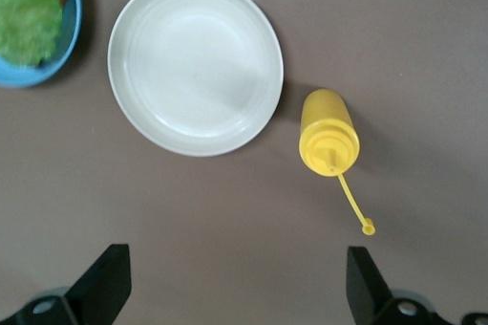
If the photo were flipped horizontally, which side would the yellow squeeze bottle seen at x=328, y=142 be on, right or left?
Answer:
left
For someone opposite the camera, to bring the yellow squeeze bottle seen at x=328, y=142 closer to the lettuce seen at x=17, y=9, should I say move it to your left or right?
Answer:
right
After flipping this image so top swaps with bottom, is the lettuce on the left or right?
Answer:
left
